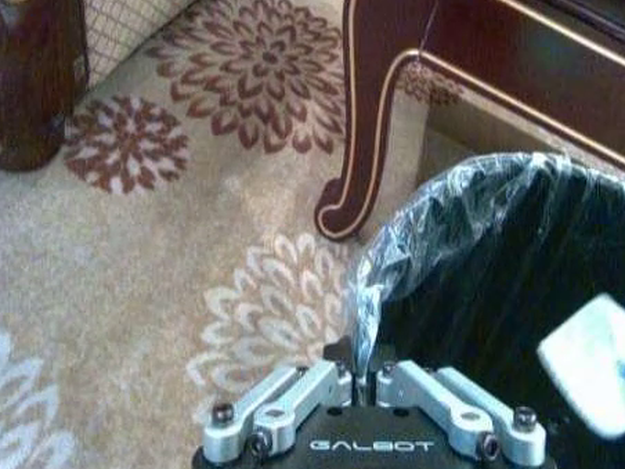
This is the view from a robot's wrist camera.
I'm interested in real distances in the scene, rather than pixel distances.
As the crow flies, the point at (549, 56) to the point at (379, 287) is 50.3 cm.
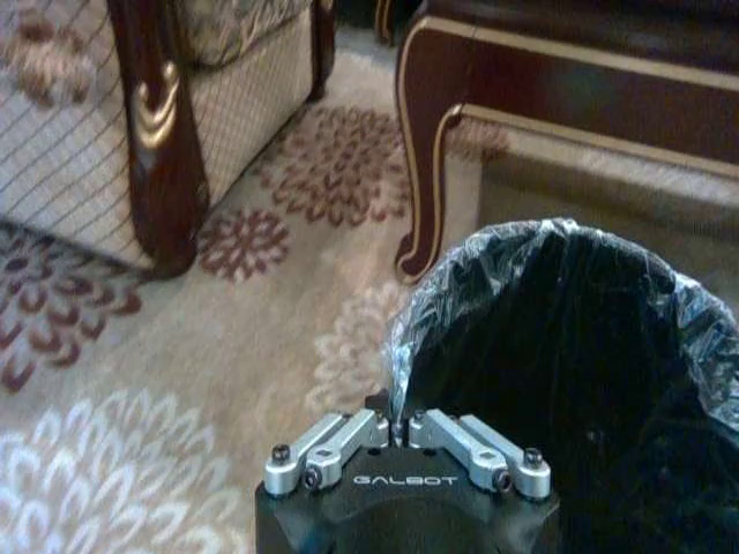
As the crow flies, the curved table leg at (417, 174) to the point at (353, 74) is 101.6 cm.
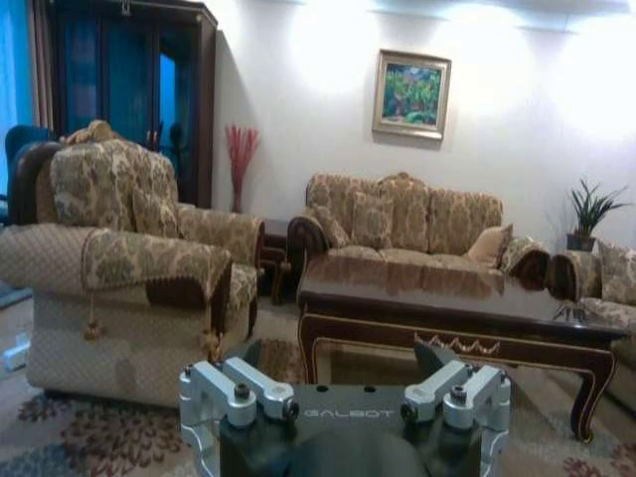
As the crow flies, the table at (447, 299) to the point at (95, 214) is 184.3 cm.
